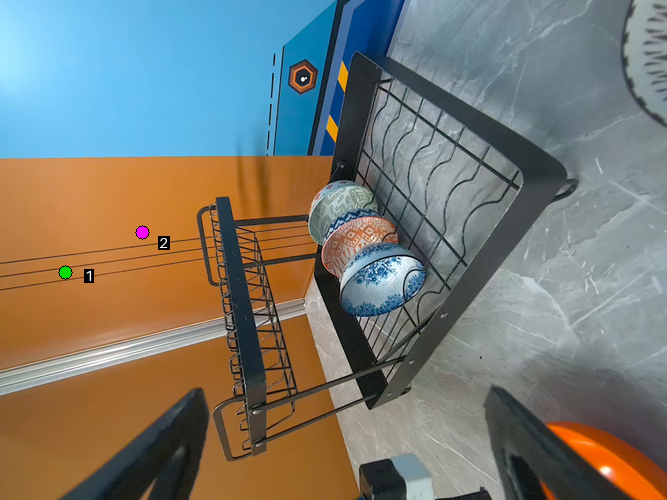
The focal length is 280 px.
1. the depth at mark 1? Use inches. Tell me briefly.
22.1 in, roughly.
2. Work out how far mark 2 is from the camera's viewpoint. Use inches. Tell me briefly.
About 21.6 in.
